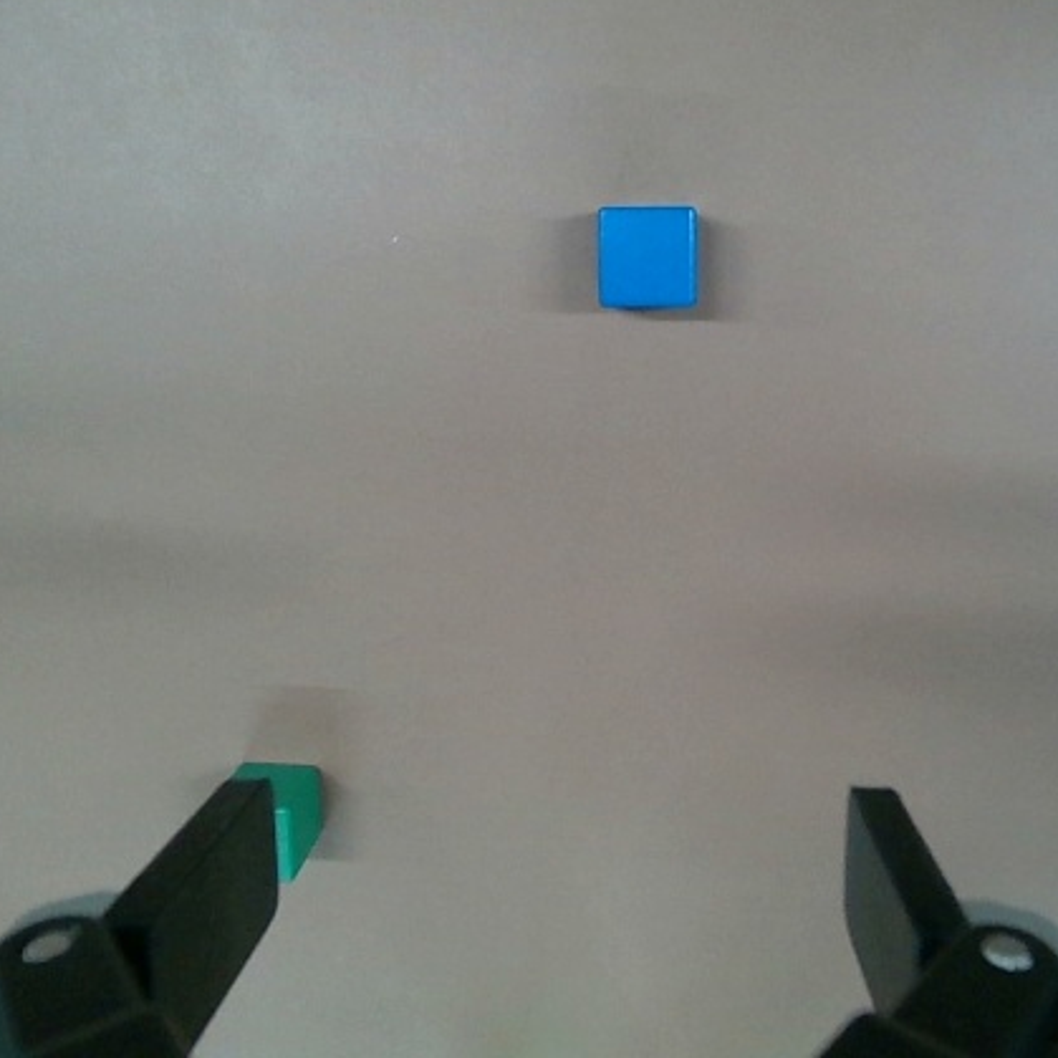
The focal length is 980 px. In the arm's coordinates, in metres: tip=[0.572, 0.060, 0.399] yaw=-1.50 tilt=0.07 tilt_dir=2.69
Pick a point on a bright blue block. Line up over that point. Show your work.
Bright blue block: at (647, 243)
Where the gripper would land: (633, 437)
Offset right in the image ≈ 0.009 m
Offset up in the image ≈ 0.106 m
Image right, in the arm's axes = (cos(yaw), sin(yaw)) = (cos(-1.50), sin(-1.50)) = (0.071, -0.997)
Image up, in the arm's axes = (-sin(yaw), cos(yaw)) = (0.997, 0.071)
Move = offset right · image right + offset up · image up = 0.009 · (0.071, -0.997) + 0.106 · (0.997, 0.071) = (0.106, -0.001) m
Goal = tip + move = (0.572, 0.060) + (0.106, -0.001) = (0.678, 0.059) m
Length of the move = √(0.106² + (-0.001)²) = 0.106 m
Lined up to begin with (within 0.02 m)? 0.106 ≥ 0.02, so no
